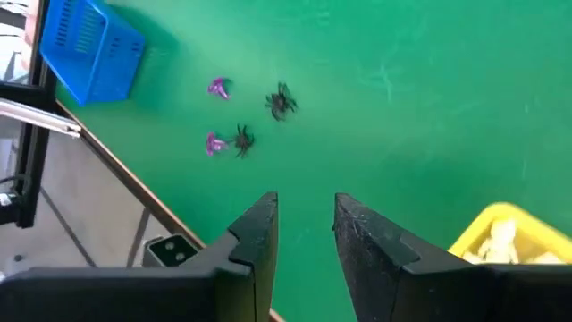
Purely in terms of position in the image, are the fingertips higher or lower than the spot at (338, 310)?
higher
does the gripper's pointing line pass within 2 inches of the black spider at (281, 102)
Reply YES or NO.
YES
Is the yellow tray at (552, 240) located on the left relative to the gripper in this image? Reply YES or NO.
NO
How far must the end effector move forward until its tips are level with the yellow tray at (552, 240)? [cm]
0.8 centimeters
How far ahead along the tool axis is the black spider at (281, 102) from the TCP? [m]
0.165 meters
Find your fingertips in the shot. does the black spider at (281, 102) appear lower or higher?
higher
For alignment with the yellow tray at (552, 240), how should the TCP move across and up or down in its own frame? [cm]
right 10.4 centimeters / down 2.0 centimeters
